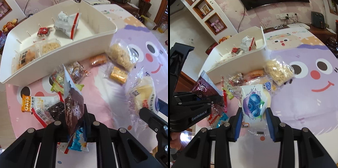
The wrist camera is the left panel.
How far from the camera would you say the point at <139, 114> is? The camera is 9.7 cm from the point at <139, 114>.
What's the camera depth reading for the point at <137, 138>? Close to 16.7 cm.
Is the point at <86, 115> farther from the camera than the point at <10, 52>? True or false? false
Which one is less deep in the scene, the point at <51, 117> or the point at <88, 61>? The point at <51, 117> is nearer.
